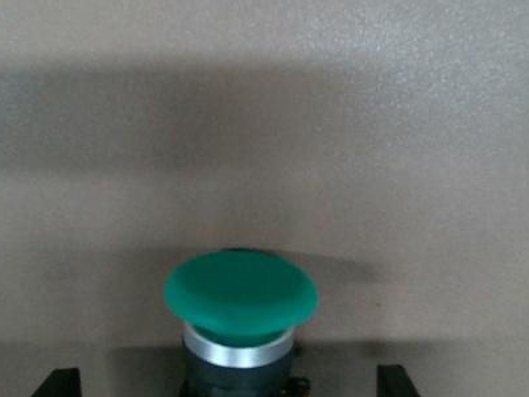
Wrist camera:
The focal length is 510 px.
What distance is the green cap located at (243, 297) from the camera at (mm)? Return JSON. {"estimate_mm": 125}
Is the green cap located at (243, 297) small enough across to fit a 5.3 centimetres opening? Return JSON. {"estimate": true}
